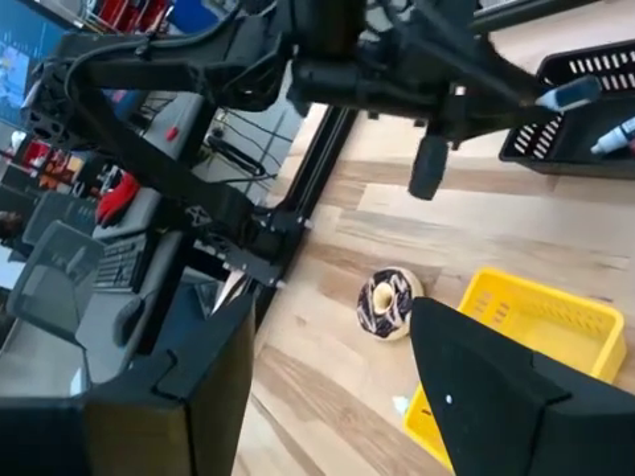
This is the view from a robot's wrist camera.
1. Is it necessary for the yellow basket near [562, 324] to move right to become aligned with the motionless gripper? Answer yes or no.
no
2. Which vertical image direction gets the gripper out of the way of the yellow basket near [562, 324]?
up
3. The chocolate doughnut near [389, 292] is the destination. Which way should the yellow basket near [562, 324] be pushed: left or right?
left
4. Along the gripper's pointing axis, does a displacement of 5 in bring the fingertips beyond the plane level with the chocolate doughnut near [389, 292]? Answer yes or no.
no
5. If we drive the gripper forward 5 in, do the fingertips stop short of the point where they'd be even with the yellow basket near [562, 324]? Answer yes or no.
yes
